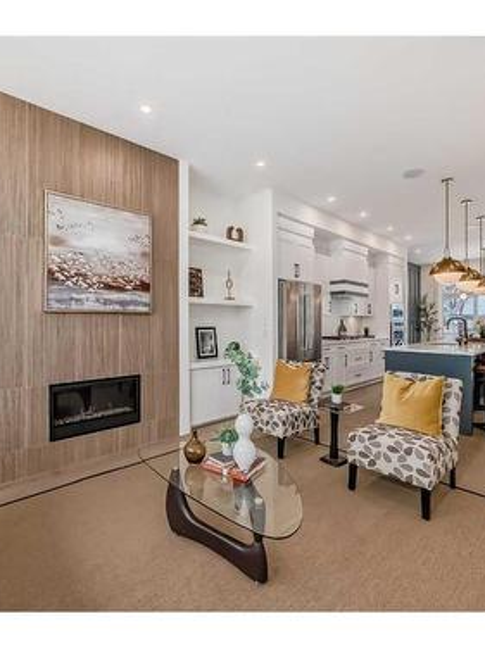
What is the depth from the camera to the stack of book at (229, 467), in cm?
196.6
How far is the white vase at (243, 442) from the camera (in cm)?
194.5
